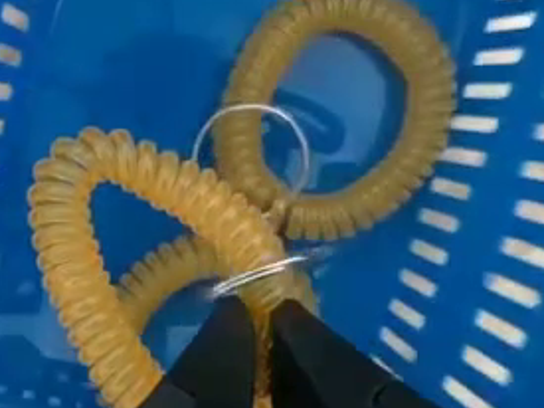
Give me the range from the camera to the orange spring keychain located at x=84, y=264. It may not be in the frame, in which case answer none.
In camera coordinates, the orange spring keychain located at x=84, y=264 has a depth of 0.115 meters.
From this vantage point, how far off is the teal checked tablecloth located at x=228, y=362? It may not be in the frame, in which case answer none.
none
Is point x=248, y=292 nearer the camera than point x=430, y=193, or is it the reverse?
Looking at point x=248, y=292 and point x=430, y=193, what sits nearer the lens is point x=248, y=292.
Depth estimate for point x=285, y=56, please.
The range from the camera to point x=285, y=56 is 0.130 meters.
